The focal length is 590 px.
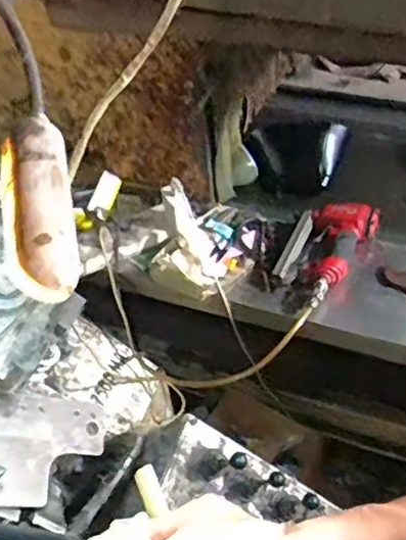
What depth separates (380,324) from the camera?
0.95m

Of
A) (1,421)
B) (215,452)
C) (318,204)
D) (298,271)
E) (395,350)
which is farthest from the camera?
(318,204)

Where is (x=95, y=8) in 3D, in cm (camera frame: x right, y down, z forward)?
(-17.0, -41.3, 101.3)

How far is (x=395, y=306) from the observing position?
38.12 inches

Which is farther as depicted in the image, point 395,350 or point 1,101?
point 1,101

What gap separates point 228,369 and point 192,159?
635mm

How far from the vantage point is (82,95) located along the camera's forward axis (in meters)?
1.12

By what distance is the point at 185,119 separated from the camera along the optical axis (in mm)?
1087

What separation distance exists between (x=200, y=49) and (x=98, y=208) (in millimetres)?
347

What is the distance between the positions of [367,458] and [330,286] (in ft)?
2.40

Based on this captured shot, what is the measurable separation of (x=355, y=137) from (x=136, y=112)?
0.45m

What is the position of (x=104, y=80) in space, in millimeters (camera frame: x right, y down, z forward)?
(-170, -326, 1088)

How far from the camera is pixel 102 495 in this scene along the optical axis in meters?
0.66

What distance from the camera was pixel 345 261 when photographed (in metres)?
1.00

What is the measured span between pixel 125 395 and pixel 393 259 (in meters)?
0.55

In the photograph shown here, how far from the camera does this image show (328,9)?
87.2 centimetres

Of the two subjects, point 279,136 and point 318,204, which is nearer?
point 318,204

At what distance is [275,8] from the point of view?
0.90m

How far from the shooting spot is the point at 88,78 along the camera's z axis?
3.585ft

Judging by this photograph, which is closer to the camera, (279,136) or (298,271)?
(298,271)

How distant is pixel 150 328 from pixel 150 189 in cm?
46.5

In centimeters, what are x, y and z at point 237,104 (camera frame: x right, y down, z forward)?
(6.8, -30.8, 116.6)

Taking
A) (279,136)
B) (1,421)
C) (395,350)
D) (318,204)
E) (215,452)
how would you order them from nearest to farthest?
1. (1,421)
2. (215,452)
3. (395,350)
4. (318,204)
5. (279,136)
